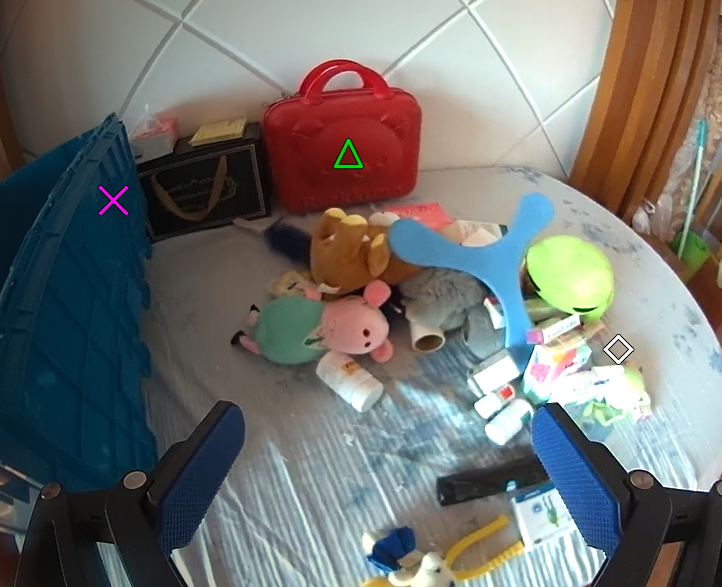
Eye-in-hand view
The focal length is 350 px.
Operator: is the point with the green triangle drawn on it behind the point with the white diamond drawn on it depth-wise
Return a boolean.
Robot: True
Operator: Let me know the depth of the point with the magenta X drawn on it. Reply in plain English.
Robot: Depth: 37 centimetres.
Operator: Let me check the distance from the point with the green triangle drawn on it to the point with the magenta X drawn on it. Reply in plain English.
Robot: 41 centimetres or so.
